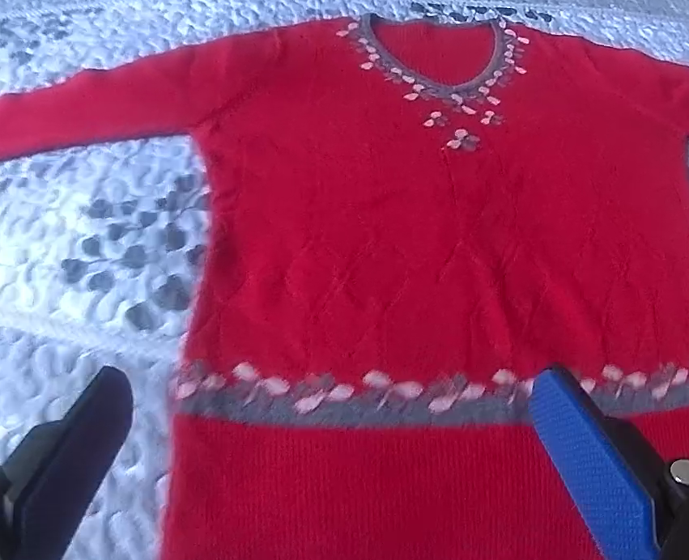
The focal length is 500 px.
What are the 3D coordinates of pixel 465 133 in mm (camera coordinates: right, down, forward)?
(109, -130, 424)

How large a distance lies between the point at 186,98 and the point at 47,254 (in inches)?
8.20

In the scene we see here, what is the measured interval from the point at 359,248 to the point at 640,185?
263mm

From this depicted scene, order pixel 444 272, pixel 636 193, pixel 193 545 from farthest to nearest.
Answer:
pixel 636 193, pixel 444 272, pixel 193 545

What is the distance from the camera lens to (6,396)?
0.891 ft

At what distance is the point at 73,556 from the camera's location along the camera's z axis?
232mm

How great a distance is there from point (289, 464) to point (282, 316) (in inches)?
3.83

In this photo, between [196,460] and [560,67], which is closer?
[196,460]

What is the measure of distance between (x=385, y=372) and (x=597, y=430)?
8.37 inches

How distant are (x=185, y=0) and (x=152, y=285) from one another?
17.59 inches

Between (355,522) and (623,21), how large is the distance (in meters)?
0.68

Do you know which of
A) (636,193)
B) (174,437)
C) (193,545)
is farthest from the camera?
(636,193)

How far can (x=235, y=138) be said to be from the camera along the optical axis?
411mm

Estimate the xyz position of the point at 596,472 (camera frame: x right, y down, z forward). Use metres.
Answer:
(0.050, 0.040, 0.086)

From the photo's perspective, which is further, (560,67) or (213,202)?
(560,67)

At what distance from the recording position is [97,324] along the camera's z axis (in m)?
0.31

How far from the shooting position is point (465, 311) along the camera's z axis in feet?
1.06

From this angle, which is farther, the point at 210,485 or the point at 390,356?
the point at 390,356

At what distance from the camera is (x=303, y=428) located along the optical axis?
28.0cm

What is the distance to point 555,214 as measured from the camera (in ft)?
1.22

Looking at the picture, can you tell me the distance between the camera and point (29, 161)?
0.40m

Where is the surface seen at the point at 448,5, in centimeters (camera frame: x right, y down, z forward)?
(13.9, -35.5, 57.0)

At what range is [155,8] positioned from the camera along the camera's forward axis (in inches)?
21.70
